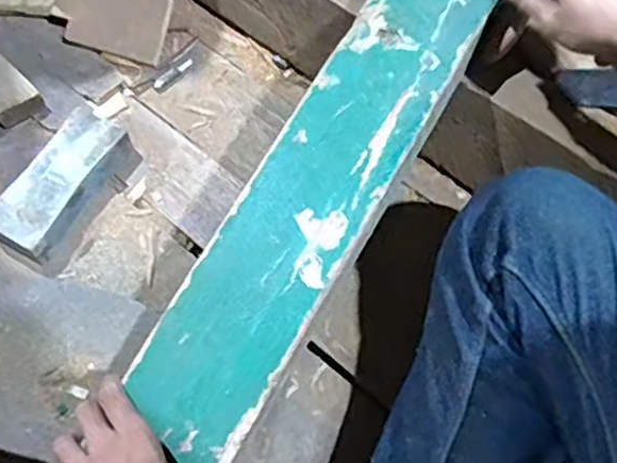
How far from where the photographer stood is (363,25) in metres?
0.588

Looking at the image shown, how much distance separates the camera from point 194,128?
758 millimetres

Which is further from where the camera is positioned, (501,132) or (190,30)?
(190,30)

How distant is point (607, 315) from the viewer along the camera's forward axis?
46.6 centimetres

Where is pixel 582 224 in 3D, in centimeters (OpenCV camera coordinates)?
(19.0, -0.5, 48.6)

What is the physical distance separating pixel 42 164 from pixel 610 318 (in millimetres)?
540

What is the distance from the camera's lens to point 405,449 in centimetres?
52.0

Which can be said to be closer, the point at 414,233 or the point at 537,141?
the point at 537,141

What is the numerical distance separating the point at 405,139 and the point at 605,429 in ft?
0.814

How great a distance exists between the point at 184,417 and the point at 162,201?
30.2 centimetres

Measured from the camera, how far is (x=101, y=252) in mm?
686

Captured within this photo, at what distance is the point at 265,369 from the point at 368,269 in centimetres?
27.0

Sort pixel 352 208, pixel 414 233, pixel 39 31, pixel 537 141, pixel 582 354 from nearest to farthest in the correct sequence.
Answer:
pixel 582 354, pixel 352 208, pixel 537 141, pixel 414 233, pixel 39 31

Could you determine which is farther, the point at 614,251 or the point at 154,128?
the point at 154,128

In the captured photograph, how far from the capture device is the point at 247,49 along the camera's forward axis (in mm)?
811

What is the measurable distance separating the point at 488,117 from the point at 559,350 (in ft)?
0.803

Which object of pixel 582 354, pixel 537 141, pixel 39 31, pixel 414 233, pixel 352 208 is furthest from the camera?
pixel 39 31

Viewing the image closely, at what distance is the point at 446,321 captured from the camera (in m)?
0.521

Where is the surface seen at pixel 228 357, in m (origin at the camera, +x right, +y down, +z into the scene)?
(-0.058, 0.090, 0.484)

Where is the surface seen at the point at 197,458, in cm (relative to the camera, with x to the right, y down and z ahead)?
(-7.6, 15.4, 46.1)

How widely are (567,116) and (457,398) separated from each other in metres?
0.281

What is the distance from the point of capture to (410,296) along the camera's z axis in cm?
72.7

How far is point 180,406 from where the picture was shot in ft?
1.554
